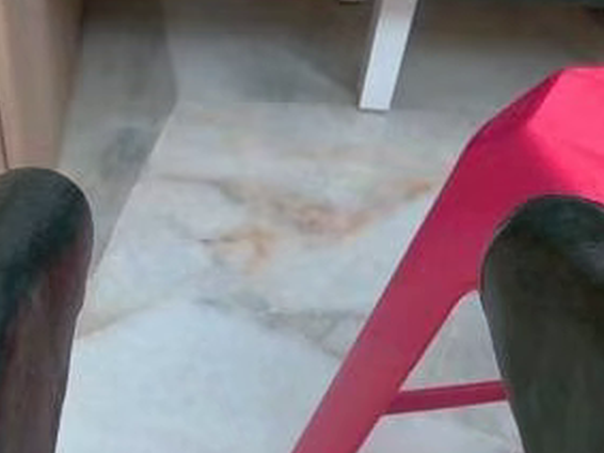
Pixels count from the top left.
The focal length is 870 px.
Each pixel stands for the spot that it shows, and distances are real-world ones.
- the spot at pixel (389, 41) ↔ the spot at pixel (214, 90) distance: 22.4 cm
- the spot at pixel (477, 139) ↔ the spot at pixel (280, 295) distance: 49.3 cm
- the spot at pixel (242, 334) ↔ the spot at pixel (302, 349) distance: 5.8 cm
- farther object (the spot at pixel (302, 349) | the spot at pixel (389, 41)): the spot at pixel (389, 41)
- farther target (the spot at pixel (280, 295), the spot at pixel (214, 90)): the spot at pixel (214, 90)
